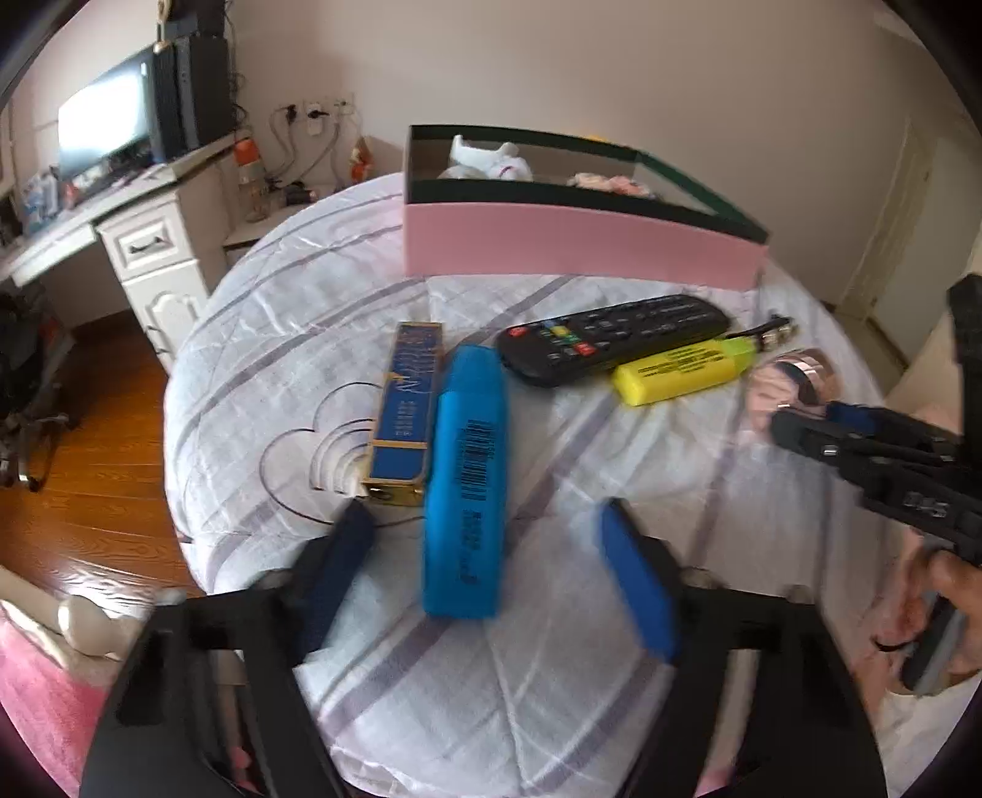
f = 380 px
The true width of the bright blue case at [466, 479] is 25 mm.
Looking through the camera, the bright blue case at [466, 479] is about 113 mm away.
